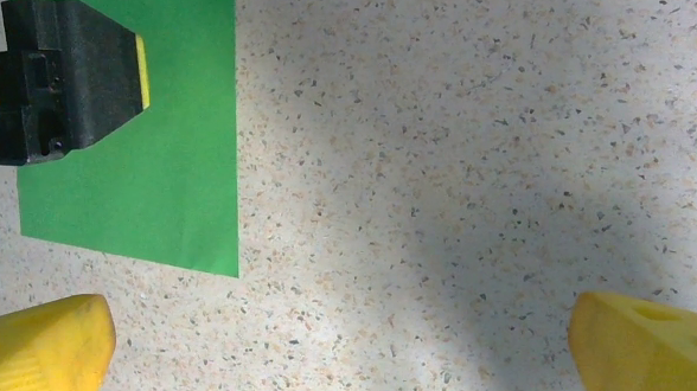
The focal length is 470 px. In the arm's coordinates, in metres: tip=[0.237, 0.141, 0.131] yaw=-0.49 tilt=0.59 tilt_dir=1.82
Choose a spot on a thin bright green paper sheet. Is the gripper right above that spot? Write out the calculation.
Thin bright green paper sheet: at (149, 194)
Going straight down, the gripper lands at: (453, 213)
Gap right in the image ~ -0.180 m
Gap up in the image ~ -0.001 m
Image right, in the arm's axes = (cos(yaw), sin(yaw)) = (cos(-0.49), sin(-0.49)) = (0.882, -0.471)
Image up, in the arm's axes = (-sin(yaw), cos(yaw)) = (0.471, 0.882)
Move = gap right * image right + gap up * image up = -0.180 * (0.882, -0.471) + (-0.001) * (0.471, 0.882) = (-0.159, 0.084) m
New position = tip + move = (0.237, 0.141) + (-0.159, 0.084) = (0.078, 0.225) m
Distance to move = sqrt((-0.159)**2 + 0.084**2) = 0.180 m
Lined up (within 0.02 m)? 0.180 >= 0.02, so no
